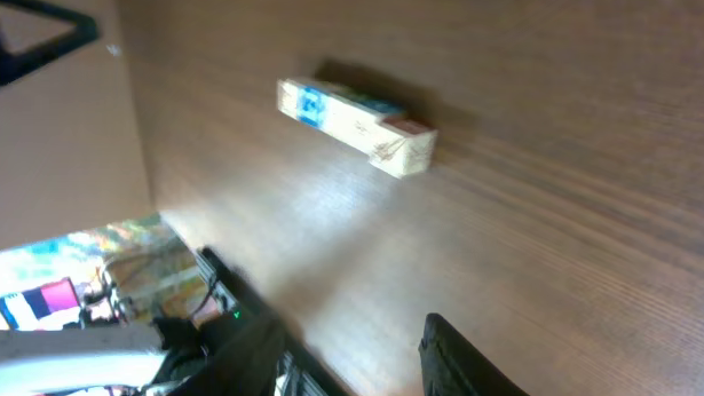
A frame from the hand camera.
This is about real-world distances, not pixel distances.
What's the distance between the point at (630, 46) and the point at (665, 202)?
Answer:
7.8 centimetres
Range to the point at (377, 288)?
Answer:
36.9 centimetres
Could you tell me how far apart the point at (366, 231) and the point at (377, 288) really are?
Answer:
6.0 centimetres
Can you tell how far the point at (366, 231) is from the camera?
Answer:
35.7 centimetres
Please compute the straight-line distance between the point at (474, 63) and the point at (189, 284).
Answer:
226.4 centimetres
